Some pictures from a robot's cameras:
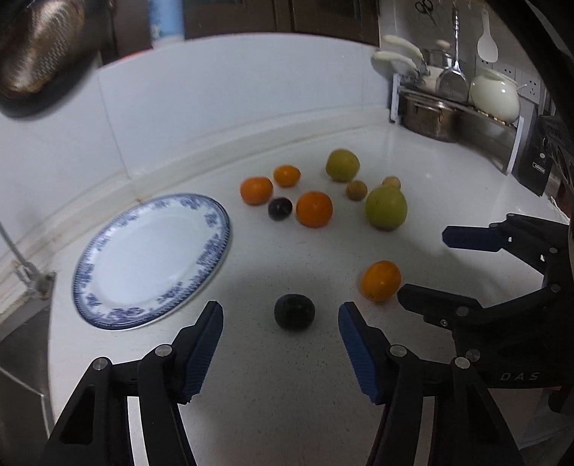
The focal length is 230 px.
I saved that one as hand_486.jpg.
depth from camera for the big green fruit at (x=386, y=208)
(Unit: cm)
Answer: ~22.4 centimetres
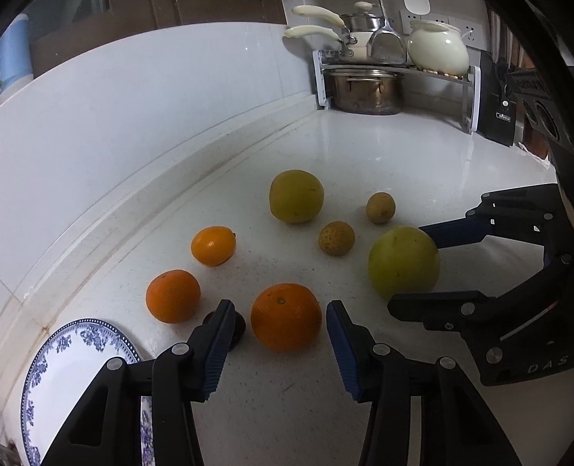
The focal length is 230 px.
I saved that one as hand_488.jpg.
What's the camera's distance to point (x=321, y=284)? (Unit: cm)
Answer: ~16.9 centimetres
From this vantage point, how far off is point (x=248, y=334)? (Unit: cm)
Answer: ~14.5 centimetres
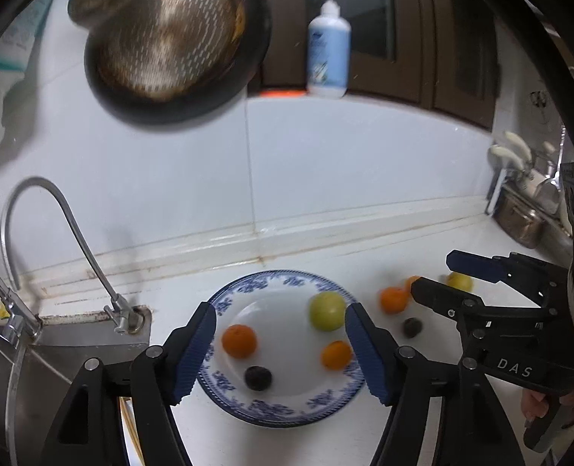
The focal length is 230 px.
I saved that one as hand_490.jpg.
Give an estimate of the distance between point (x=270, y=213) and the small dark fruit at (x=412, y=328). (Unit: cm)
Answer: ~25.4 centimetres
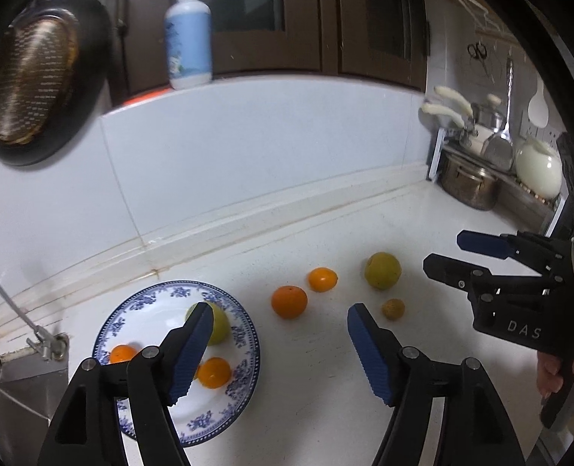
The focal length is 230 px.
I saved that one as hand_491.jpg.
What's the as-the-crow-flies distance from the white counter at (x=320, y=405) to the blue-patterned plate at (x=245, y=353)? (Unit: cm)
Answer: ~9.2 centimetres
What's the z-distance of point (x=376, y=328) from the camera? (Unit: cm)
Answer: ~8.7 centimetres
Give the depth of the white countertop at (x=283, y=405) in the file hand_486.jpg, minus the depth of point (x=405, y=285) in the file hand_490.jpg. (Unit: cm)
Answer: -17.9 centimetres
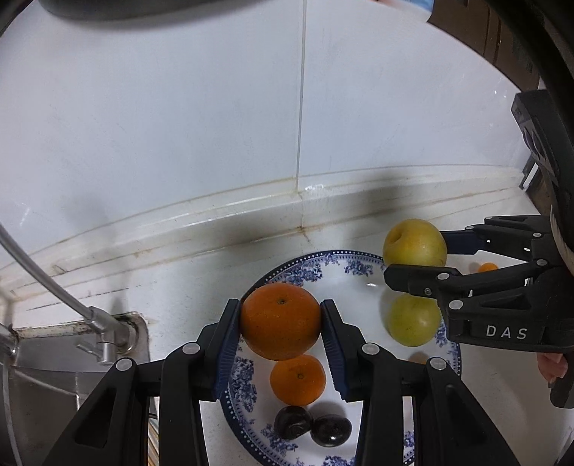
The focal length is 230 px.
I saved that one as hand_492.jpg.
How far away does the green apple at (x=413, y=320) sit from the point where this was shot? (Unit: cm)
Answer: ~14.9 centimetres
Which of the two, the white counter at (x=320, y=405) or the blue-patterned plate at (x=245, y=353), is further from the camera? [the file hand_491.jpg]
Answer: The blue-patterned plate
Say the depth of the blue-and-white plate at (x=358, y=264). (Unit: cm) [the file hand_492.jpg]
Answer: ~21.7 centimetres
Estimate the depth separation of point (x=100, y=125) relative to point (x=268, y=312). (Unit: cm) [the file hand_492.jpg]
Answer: ~2.3 centimetres
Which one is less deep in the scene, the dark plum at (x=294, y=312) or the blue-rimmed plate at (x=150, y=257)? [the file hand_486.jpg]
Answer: The dark plum
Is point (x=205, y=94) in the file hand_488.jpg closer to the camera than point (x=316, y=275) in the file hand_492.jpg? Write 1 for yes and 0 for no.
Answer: 0
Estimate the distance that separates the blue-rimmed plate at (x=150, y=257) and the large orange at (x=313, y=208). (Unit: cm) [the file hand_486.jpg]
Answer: ~19.2 centimetres
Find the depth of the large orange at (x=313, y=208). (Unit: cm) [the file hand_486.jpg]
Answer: ~24.0 centimetres
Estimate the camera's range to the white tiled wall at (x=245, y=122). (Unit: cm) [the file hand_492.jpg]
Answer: ~16.5 centimetres
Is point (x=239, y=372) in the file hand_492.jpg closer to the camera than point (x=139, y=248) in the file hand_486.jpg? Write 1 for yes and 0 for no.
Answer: 1
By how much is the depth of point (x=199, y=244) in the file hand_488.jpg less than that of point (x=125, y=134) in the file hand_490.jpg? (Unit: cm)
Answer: 3.8 centimetres
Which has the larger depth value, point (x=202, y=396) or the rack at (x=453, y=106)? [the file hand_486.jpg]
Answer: The rack at (x=453, y=106)
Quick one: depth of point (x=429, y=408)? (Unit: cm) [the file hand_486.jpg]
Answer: ~10.7 centimetres
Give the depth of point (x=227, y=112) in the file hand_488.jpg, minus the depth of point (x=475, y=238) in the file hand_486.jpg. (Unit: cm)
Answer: 20.5 centimetres
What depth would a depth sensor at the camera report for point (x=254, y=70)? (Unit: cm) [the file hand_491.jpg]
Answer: ~30.1 centimetres
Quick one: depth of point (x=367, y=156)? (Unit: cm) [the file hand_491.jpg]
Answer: ~43.2 centimetres
